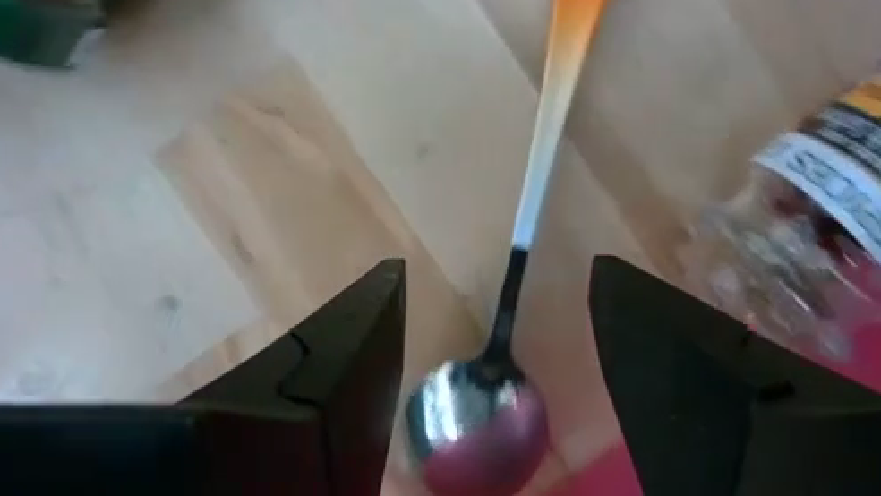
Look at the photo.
Operator: Which direction, as seen by the camera, would carry the orange-handled spoon located at (559, 86) away from the small spice jar located at (872, 201) rather than toward it: right or left? Return JSON.
Robot: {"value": "left"}
Operator: Moving the small spice jar located at (872, 201) away from the photo's centre by pulling: which side is the puller on, left or right? Return JSON.
Robot: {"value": "right"}
